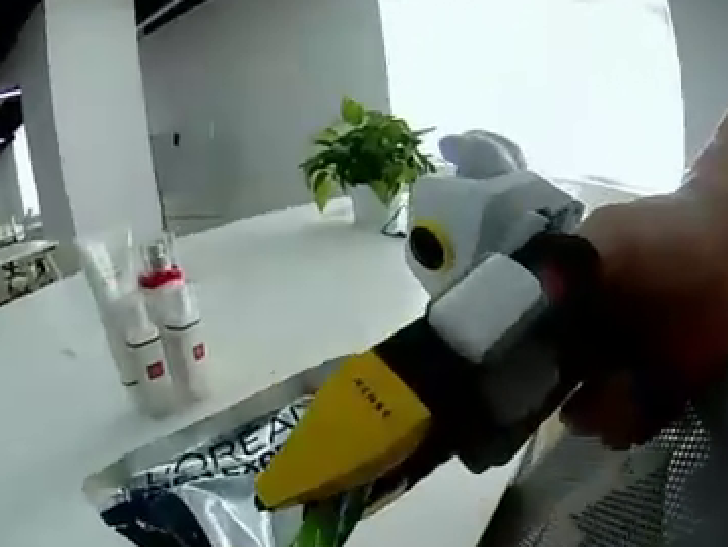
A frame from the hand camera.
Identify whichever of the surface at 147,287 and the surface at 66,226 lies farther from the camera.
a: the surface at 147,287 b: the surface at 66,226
b: the surface at 66,226
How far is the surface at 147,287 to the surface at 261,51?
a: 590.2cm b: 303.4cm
b: 303.4cm
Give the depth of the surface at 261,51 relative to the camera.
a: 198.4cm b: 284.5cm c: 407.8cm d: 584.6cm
b: 284.5cm
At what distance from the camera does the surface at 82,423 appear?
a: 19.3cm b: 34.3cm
b: 34.3cm
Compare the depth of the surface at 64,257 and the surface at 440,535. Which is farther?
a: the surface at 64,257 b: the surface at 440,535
a: the surface at 64,257
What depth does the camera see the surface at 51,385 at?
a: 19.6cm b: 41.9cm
b: 41.9cm
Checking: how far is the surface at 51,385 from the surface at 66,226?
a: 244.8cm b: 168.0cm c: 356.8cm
a: 244.8cm
